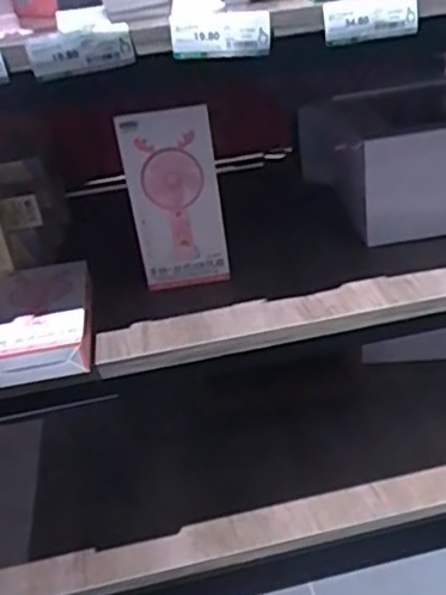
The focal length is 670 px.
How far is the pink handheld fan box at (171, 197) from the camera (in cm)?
91.4
